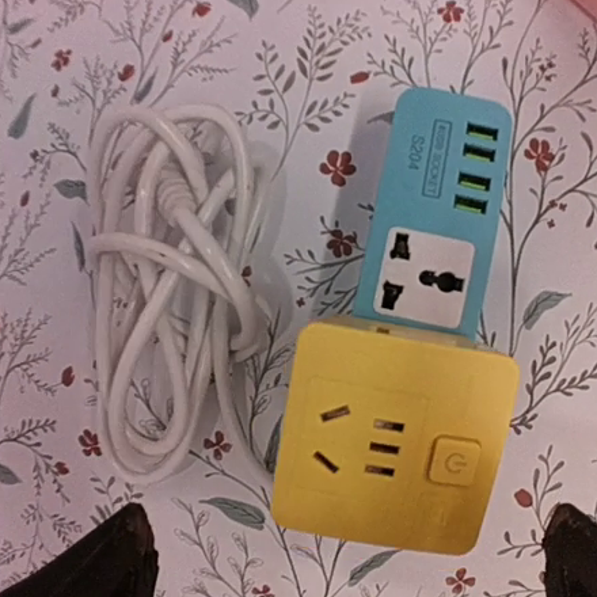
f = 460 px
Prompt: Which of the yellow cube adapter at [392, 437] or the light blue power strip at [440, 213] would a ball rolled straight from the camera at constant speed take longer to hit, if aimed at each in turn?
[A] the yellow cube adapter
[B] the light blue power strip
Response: [B] the light blue power strip

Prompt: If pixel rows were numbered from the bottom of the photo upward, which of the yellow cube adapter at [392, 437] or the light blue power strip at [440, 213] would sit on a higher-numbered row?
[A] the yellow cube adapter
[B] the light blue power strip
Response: [B] the light blue power strip

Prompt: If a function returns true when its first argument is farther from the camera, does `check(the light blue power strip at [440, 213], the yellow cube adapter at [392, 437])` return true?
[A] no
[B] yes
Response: [B] yes

